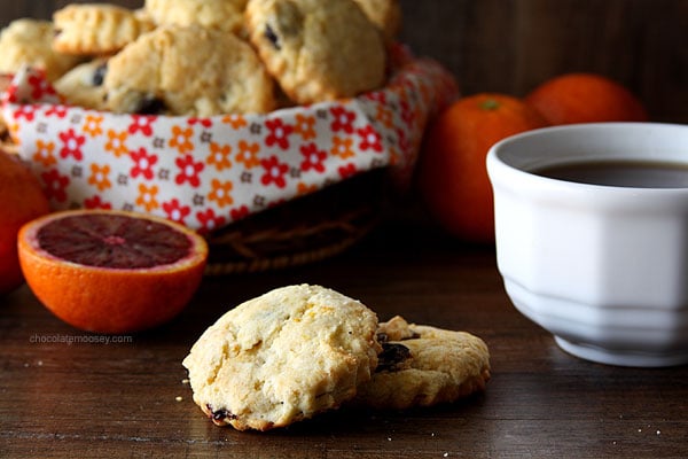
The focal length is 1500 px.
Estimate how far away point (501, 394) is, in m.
0.51
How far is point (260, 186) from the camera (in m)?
0.62
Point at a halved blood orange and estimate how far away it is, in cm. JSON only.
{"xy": [111, 267], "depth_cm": 55.3}
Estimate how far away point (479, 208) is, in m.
0.66
